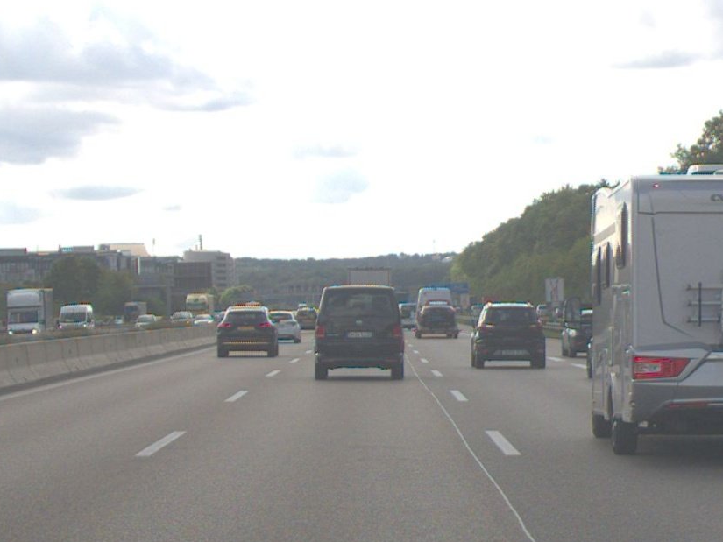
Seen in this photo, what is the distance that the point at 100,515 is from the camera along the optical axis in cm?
2110

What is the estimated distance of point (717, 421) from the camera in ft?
90.1

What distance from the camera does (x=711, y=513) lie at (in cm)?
2133

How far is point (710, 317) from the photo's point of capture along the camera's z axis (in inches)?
1070

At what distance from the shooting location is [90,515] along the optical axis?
21134 mm

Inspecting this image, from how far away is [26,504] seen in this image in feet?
72.9

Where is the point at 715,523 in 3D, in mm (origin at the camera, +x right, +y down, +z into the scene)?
(2409, 1705, 20368)

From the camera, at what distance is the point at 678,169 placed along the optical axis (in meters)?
27.3

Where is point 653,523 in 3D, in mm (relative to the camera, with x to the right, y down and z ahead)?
(1983, 1702, 20349)

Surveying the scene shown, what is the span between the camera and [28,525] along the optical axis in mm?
20110

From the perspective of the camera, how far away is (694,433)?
29461 mm

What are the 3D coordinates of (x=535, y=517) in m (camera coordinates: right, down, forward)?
(1.21, 1.71, 20.86)
